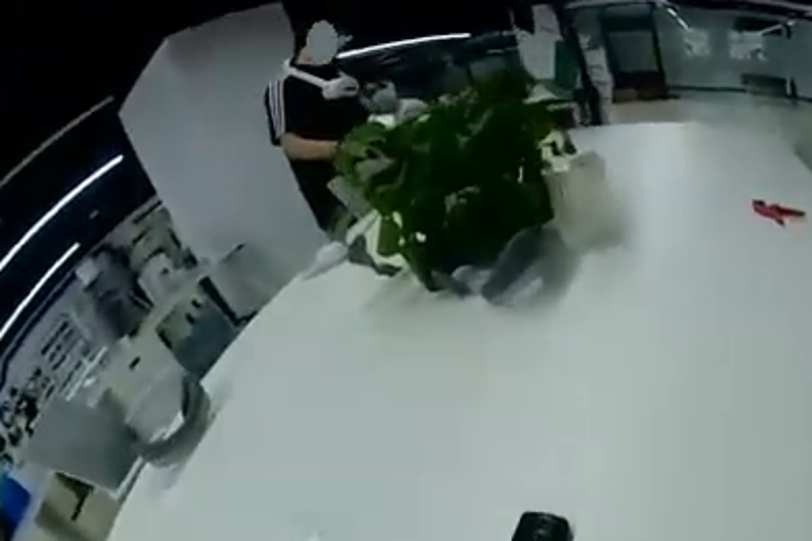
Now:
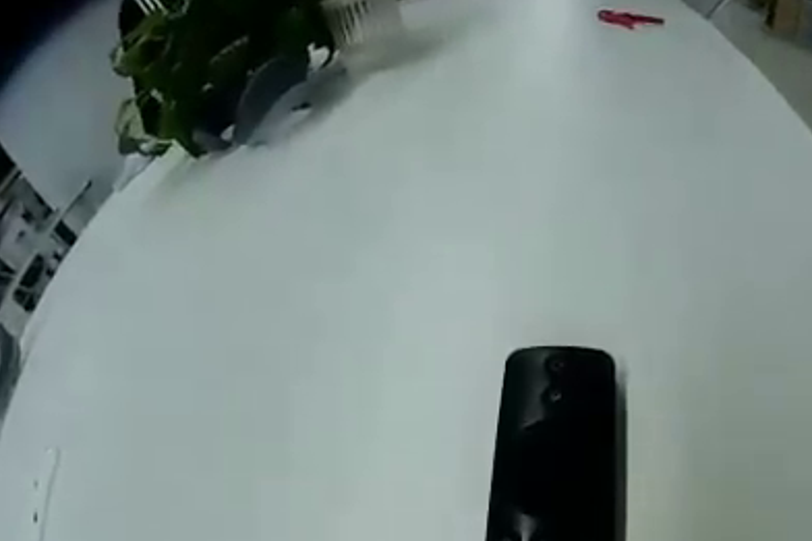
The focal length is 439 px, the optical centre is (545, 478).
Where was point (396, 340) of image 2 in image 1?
[701, 536]
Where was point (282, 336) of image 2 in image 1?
[611, 515]
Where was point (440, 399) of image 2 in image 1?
out of view
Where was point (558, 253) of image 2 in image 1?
[787, 486]
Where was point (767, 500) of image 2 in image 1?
out of view
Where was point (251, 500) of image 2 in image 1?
out of view
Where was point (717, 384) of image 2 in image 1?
out of view
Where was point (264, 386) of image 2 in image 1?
out of view
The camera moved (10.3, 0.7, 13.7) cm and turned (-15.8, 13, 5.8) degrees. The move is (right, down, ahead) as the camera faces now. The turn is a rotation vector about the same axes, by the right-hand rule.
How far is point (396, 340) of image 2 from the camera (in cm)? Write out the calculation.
In image 1: (701, 536)
Lens distortion: too large to triangulate
Depth by eye ≈ 17.0 cm
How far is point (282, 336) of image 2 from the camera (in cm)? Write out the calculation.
In image 1: (611, 515)
Lens distortion: too large to triangulate
Depth by eye ≈ 17.8 cm
